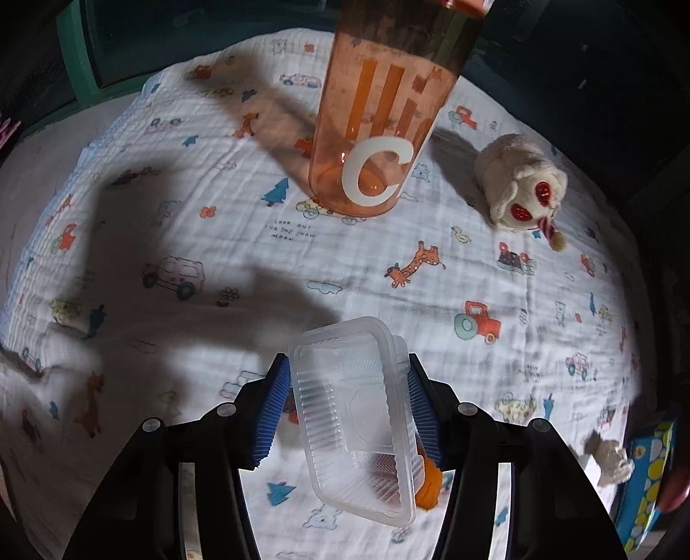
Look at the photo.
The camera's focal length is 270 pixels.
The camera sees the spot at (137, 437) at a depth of 2.0 inches.
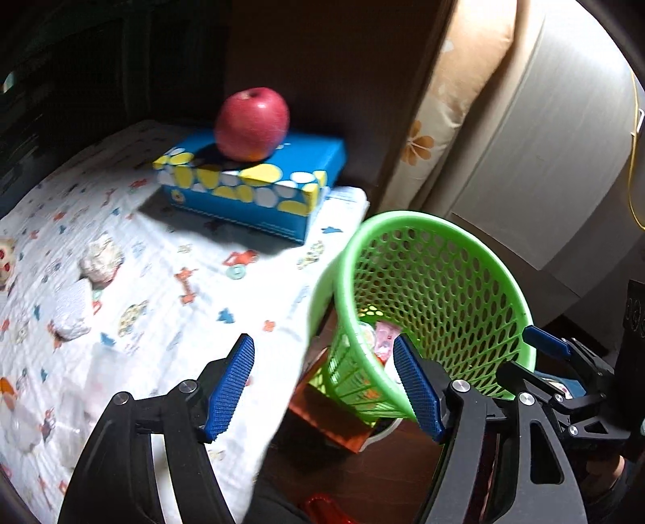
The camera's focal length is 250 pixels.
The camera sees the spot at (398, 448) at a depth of 25.9 inches.
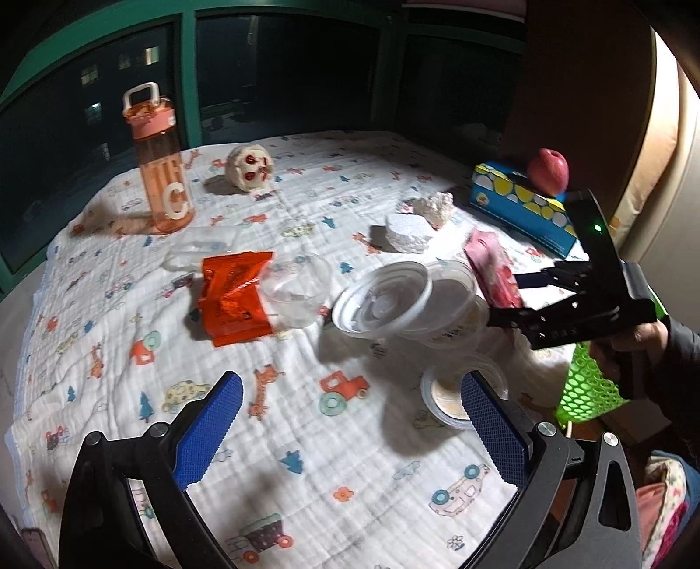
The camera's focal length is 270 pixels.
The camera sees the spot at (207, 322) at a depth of 8.7 inches.
